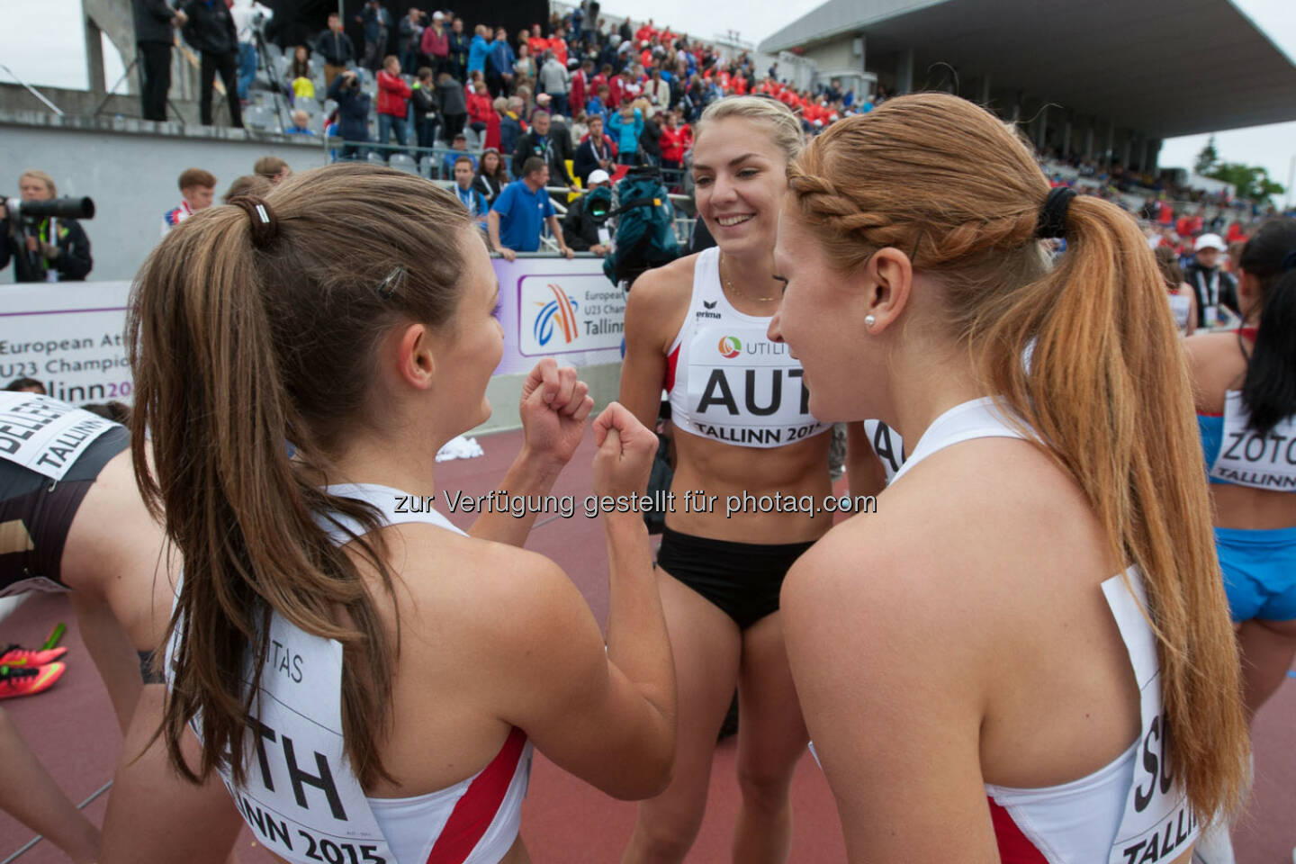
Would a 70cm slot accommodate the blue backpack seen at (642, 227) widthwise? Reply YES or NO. YES
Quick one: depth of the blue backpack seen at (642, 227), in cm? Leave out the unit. 394.9
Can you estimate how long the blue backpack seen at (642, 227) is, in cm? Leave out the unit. 50.0
